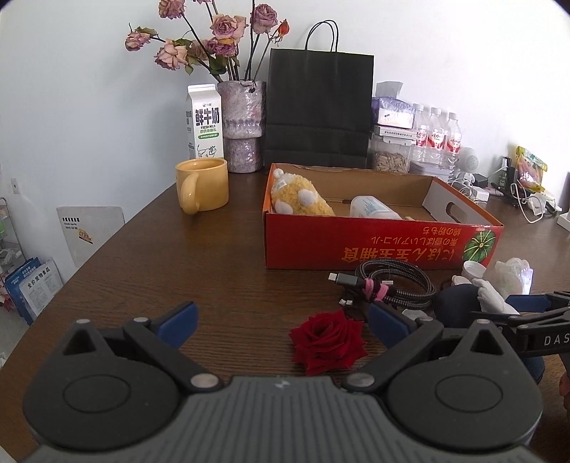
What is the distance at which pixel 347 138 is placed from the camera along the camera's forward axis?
2.001 ft

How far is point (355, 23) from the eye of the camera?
544 millimetres

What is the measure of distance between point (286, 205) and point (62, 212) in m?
1.16

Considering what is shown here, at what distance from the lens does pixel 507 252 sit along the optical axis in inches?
14.09

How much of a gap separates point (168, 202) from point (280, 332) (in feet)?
1.25

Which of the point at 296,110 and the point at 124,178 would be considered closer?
the point at 296,110

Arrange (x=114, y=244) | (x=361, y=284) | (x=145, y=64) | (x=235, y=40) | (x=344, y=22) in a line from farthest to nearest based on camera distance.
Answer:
(x=145, y=64)
(x=344, y=22)
(x=235, y=40)
(x=114, y=244)
(x=361, y=284)

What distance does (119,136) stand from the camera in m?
0.74

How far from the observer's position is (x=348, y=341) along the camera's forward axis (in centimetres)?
18.5

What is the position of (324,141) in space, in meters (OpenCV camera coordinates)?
(0.101, -0.238, 0.621)

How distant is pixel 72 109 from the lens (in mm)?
676

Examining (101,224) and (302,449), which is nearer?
(302,449)

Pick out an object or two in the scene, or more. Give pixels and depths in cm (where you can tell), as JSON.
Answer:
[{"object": "yellow mug", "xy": [203, 185], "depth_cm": 43.0}, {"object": "coiled braided cable", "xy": [392, 281]}, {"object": "red cardboard box", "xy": [374, 246], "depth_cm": 29.0}, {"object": "yellow plush", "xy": [299, 196], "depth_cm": 30.1}, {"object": "brown table", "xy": [221, 267], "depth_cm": 31.3}, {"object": "white bottle", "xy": [371, 208], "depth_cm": 31.1}]

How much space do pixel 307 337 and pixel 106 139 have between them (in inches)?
37.18

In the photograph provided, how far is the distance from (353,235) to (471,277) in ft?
0.56

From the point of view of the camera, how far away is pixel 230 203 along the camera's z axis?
49.4 centimetres

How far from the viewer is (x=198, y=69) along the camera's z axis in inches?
24.99

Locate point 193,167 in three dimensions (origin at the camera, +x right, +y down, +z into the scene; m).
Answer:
(-0.174, -0.135, 0.483)
